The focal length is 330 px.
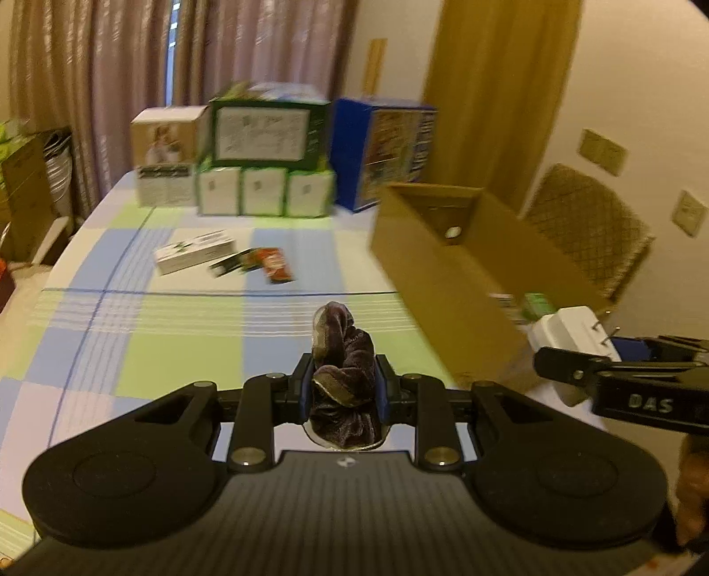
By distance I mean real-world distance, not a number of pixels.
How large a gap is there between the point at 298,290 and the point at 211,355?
163 millimetres

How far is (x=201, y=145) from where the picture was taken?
0.550 metres

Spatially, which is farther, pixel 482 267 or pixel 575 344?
pixel 482 267

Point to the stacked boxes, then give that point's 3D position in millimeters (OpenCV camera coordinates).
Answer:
[266, 151], at (-139, -228, 539)

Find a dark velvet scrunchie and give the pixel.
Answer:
[344,377]

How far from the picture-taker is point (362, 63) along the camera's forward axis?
1.115 metres

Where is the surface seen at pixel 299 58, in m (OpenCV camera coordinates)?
(-0.217, -1.038, 1.284)

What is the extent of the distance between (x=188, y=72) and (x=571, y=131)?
1536mm

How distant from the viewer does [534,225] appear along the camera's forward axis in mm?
928

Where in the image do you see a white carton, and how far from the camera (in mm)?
(193, 256), 464 mm

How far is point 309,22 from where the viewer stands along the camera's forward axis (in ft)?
3.844

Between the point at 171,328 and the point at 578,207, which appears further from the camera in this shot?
the point at 578,207

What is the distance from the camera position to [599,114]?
2.213 ft

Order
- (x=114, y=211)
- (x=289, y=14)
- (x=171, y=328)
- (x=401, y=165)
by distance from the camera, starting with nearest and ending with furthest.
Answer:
(x=171, y=328) < (x=114, y=211) < (x=401, y=165) < (x=289, y=14)

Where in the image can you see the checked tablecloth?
[177, 319]

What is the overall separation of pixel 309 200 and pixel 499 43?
2.301ft

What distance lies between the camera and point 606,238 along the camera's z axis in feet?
2.218

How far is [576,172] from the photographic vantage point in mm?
768

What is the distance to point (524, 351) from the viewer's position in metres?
0.281

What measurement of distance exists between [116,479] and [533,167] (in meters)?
1.228

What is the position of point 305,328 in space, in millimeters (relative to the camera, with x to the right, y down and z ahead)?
(-51, 60, 420)
